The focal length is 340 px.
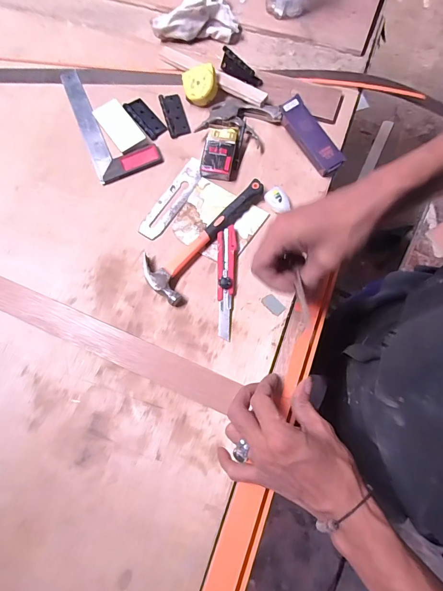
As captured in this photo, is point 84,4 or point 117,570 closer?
point 117,570

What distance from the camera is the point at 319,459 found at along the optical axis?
0.30 metres

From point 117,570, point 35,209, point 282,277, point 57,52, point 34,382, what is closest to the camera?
point 282,277

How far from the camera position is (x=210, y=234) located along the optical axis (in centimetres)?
60.7

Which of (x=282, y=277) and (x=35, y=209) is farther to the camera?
(x=35, y=209)

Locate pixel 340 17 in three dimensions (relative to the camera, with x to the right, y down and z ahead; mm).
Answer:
(264, -616, 754)

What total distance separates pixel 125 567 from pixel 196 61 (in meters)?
0.91

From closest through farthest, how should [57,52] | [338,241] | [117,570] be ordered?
[338,241] → [117,570] → [57,52]

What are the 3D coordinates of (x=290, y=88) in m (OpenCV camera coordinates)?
(0.138, -0.413, 0.681)

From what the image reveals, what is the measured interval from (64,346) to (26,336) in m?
0.07

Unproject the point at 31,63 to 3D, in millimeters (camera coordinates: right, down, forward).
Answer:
(-420, -513, 754)

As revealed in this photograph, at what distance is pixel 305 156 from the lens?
0.65 m

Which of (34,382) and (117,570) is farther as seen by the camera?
(34,382)

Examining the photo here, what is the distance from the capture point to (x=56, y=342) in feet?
1.87

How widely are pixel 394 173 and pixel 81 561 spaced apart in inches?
24.39

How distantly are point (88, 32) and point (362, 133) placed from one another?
1387 millimetres

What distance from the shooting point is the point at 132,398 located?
541 millimetres

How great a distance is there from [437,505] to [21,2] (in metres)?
1.21

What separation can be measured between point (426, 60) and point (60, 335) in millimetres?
2276

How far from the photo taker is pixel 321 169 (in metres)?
0.63

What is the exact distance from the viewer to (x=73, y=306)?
0.59 meters

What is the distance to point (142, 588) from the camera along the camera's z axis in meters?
0.47

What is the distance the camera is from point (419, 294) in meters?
0.38
